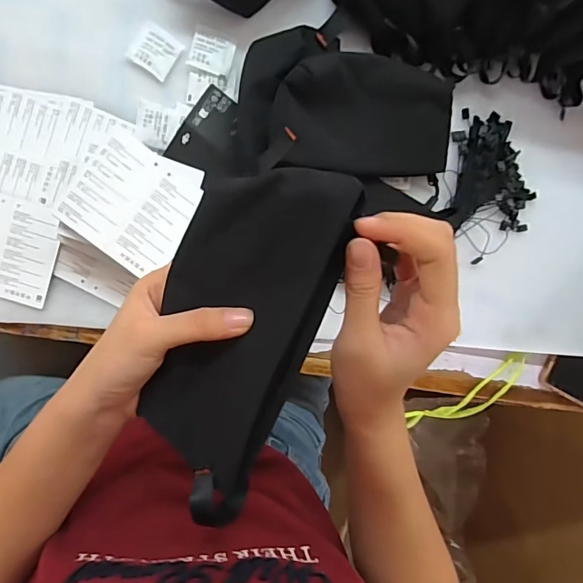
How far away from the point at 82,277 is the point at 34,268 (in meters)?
0.042

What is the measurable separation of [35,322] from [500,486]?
109.1 centimetres

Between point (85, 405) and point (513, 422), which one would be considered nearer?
point (85, 405)

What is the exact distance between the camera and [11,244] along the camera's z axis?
37.8 cm

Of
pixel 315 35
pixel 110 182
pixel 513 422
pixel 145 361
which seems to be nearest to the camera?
pixel 145 361

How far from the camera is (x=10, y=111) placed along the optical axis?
380 mm

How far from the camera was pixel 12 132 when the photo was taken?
14.98 inches

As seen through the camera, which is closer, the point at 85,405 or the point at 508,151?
the point at 85,405

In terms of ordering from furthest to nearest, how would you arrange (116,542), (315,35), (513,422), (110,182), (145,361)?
1. (513,422)
2. (315,35)
3. (110,182)
4. (116,542)
5. (145,361)

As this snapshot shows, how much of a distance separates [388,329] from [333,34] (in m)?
0.316

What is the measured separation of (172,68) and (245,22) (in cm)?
8.3

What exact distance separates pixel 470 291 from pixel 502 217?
8.3 centimetres

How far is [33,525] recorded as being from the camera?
0.867 ft

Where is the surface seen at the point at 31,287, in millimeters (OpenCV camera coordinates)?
(-239, -3, 378)

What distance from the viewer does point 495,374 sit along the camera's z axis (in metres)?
0.497

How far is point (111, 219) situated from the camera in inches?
13.98

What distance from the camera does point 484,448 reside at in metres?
1.107

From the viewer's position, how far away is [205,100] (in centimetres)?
41.5

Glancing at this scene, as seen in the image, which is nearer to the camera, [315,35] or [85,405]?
[85,405]

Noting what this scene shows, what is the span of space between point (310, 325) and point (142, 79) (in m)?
0.309

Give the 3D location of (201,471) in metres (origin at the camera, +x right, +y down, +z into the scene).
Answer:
(-0.056, 0.111, 0.255)

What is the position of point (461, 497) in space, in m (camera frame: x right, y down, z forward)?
(0.425, 0.528, 1.127)

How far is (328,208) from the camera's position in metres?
0.223
